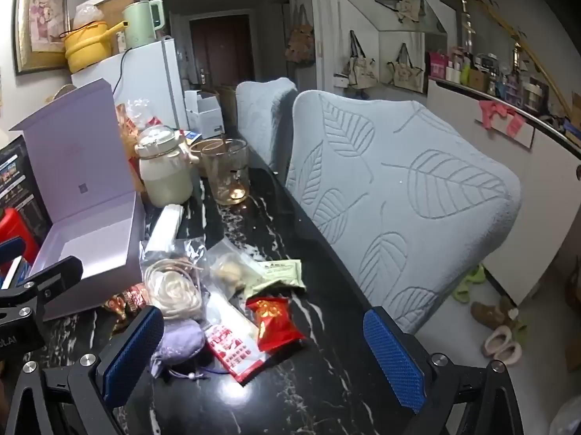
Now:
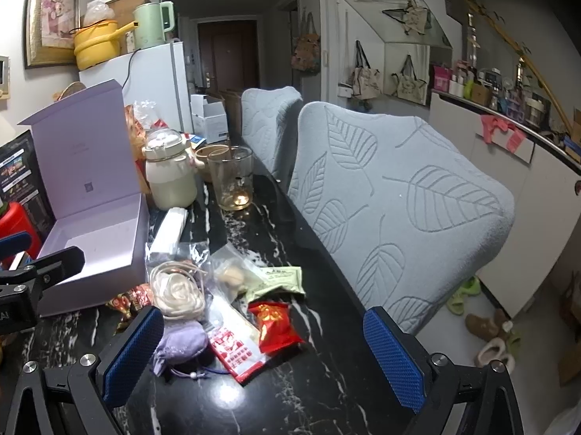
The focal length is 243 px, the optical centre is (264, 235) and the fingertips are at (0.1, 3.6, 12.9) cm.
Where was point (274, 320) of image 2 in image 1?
[273, 316]
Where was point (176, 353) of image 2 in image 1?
[172, 354]
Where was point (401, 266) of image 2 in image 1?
[405, 255]
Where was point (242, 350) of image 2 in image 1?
[241, 349]
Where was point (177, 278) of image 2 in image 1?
[172, 276]
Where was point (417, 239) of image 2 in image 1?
[420, 226]
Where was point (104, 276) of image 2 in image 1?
[100, 277]
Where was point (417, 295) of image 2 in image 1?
[422, 285]
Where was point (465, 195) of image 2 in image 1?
[469, 178]
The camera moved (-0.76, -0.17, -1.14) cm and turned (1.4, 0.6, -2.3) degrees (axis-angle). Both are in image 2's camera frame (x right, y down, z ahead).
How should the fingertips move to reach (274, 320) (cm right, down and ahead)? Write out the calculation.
Match in image 1: (273, 316)
Lens distortion: small
With the camera's turn undone = (273, 316) rotated by (-1.4, -0.6, 2.3) degrees = (267, 323)
Disparity in x = 267 − 274 = -7 px, too small to triangulate
Depth ≈ 24.2 cm
Right of the camera ≈ 1.1 cm
Down from the camera ≈ 8.8 cm
From the fingertips = (right, down, depth) − fingertips = (1.1, 8.8, 24.2) − (0.1, 3.6, 12.9) = (1.0, 5.2, 11.3) cm
Is that point where the fingertips would close? no
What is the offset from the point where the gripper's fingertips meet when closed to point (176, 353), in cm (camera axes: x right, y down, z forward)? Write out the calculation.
Match in image 1: (172, 354)
Lens distortion: too large to triangulate
Depth ≈ 21.2 cm
Right of the camera ≈ -8.8 cm
Down from the camera ≈ 11.8 cm
From the fingertips = (right, down, depth) − fingertips = (-8.8, 11.8, 21.2) − (0.1, 3.6, 12.9) = (-8.9, 8.2, 8.3) cm
Is that point where the fingertips would close? no
